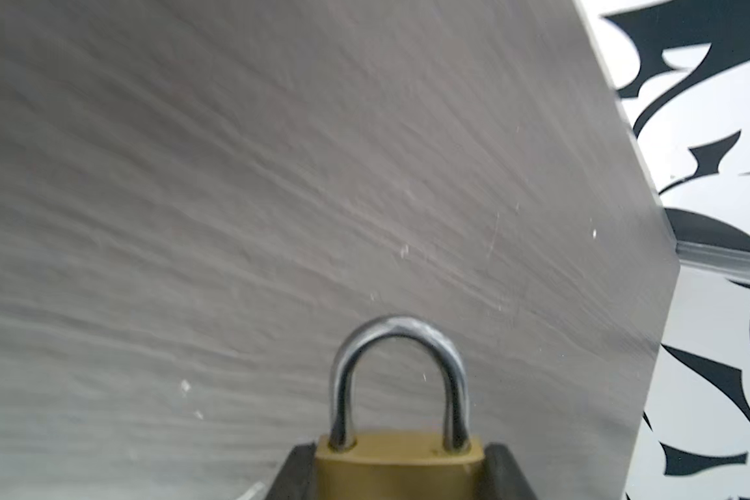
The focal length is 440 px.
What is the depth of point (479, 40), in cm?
24.7
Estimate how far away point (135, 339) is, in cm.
14.0
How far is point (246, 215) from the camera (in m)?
0.161
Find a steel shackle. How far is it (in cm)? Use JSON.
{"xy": [356, 346], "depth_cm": 9.1}
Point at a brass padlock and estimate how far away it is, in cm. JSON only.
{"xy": [399, 481], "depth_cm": 8.2}
